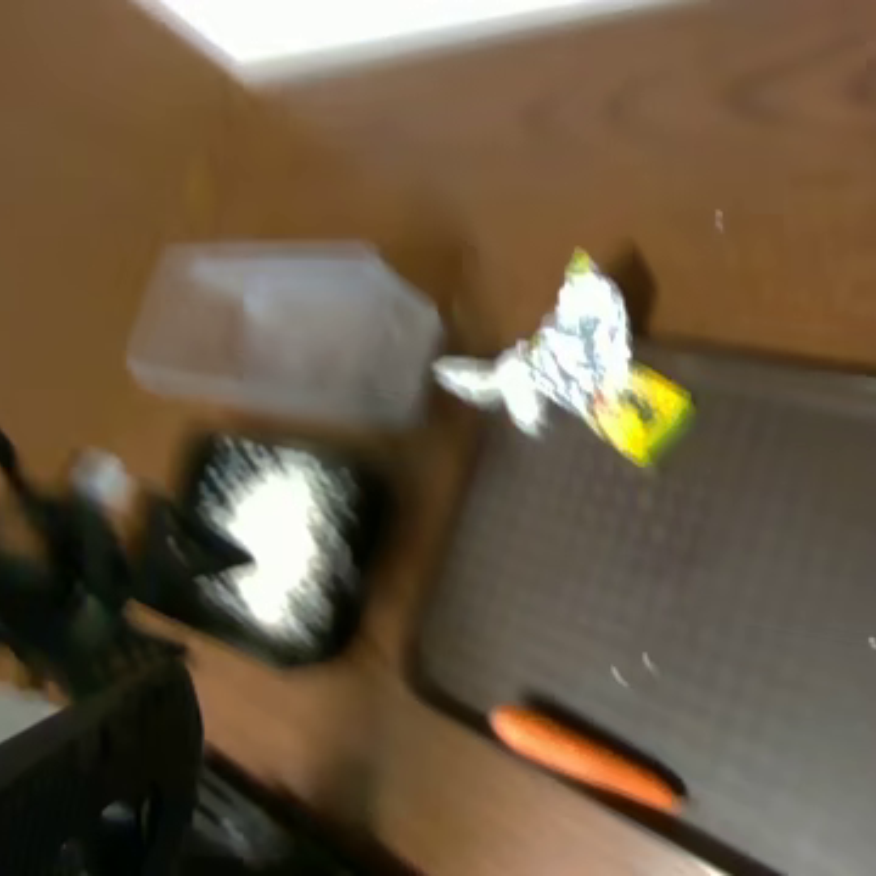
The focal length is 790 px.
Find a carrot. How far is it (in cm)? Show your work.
Location: (536, 733)
Edges: (493, 715), (680, 809)
Span in the image = sqrt((680 - 493)^2 + (809 - 715)^2) = 209 px
Actual span ≈ 14.0 cm
Distance = focal length * actual span / span in the image = 790 * 14.0 / 209 = 52.9 cm
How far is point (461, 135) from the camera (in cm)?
77.6
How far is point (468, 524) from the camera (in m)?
0.637
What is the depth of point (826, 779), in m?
0.444
